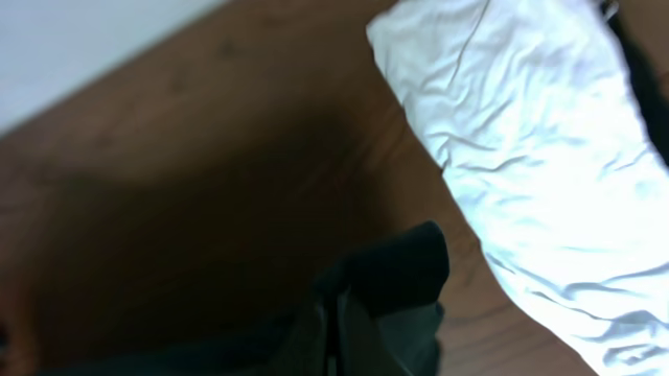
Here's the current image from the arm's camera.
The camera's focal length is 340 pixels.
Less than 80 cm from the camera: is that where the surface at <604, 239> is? Yes
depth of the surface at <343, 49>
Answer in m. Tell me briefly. The camera is separated from the surface at <343, 49> by 0.470 m.
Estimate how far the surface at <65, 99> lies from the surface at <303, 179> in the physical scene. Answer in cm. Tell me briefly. distance from the surface at <303, 179> to the surface at <65, 99> is roughly 39.6 cm
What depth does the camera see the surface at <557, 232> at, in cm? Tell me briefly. The camera sees the surface at <557, 232> at a depth of 38.5 cm.
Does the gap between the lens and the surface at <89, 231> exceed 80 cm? No
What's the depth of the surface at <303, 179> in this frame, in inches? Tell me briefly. From the viewpoint of this photo, the surface at <303, 179> is 17.4 in away.
